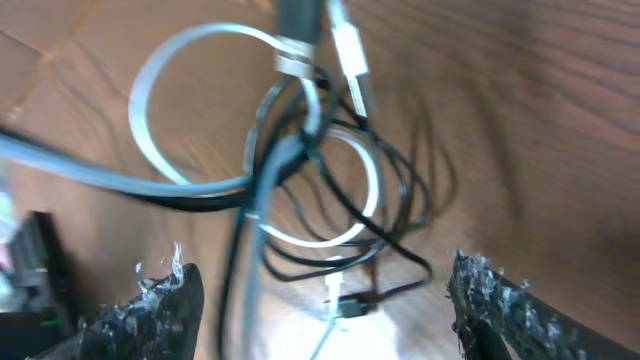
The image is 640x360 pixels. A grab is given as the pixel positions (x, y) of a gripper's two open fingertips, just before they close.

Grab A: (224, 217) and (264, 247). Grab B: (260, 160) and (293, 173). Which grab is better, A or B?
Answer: A

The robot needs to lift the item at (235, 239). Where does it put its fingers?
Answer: [[223, 219], [264, 248]]

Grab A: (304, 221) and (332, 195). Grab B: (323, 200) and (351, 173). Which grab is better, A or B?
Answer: B

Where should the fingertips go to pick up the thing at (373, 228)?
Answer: [[316, 217], [370, 170]]

